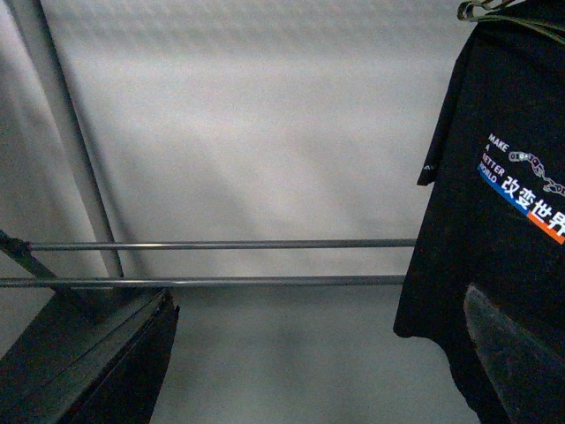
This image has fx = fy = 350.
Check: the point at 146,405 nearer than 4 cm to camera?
No
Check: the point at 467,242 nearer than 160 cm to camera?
Yes
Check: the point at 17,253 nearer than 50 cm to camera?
No
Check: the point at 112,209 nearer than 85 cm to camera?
No
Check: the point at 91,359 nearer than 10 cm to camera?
Yes
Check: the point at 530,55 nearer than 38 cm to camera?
No
